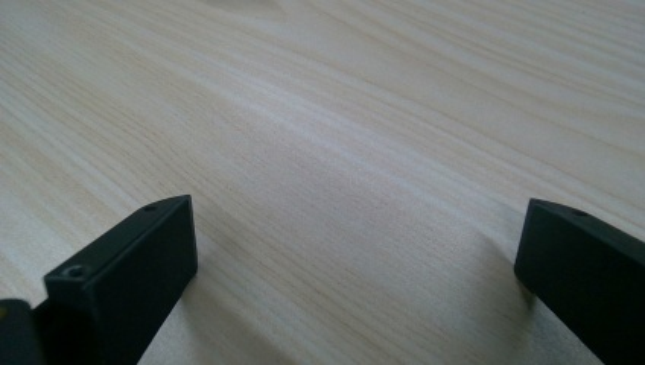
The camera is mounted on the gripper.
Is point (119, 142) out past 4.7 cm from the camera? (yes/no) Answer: yes
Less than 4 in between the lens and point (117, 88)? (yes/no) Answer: no
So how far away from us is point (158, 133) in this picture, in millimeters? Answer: approximately 119 mm
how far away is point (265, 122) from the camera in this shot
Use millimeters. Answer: approximately 121 mm
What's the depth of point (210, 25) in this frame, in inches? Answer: approximately 5.7 in
